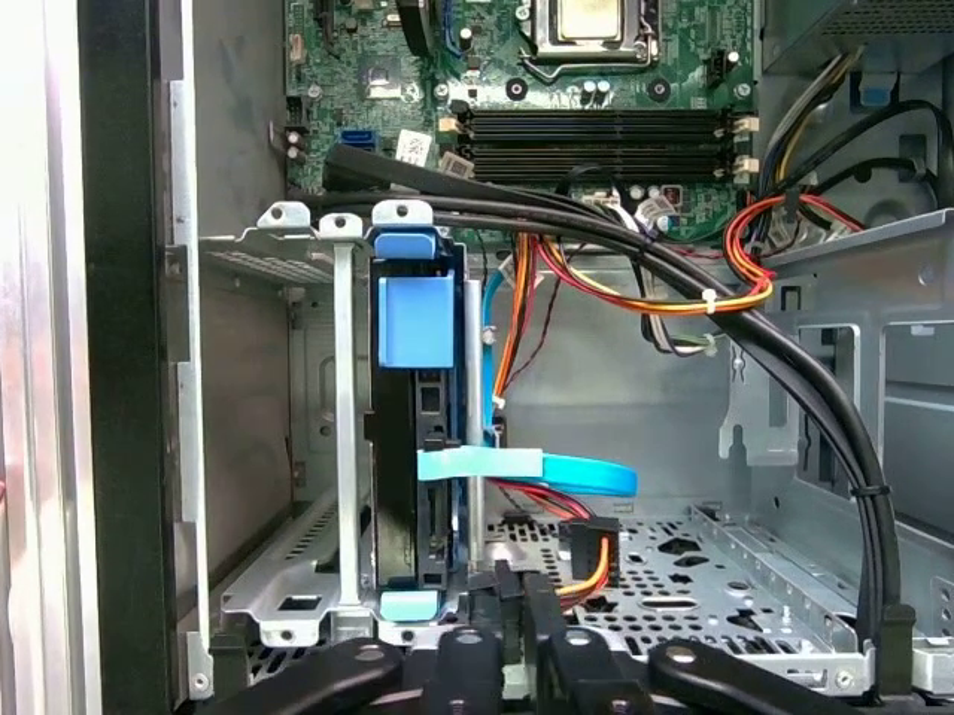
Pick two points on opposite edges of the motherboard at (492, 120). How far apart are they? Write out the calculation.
Physical size ≈ 23.0 cm
Opposite edges: (286, 120), (738, 120)
Size in pixels = 738 - 286 = 452 px
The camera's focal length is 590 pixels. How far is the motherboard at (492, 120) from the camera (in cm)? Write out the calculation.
Depth = focal length * physical size / size in pixels = 590 * 23.0 / 452 = 30.0 cm
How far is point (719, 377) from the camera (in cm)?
33.0
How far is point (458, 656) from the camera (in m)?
0.105
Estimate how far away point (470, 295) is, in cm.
18.0
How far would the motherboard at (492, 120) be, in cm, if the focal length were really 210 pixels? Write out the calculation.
Depth = focal length * physical size / size in pixels = 210 * 23.0 / 452 = 10.7 cm
